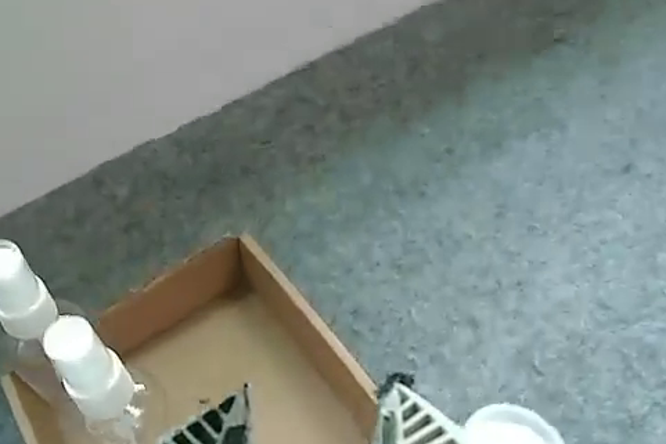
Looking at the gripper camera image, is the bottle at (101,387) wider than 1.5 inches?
no
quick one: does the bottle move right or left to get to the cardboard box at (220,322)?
right
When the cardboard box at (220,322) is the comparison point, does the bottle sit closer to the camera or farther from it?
closer
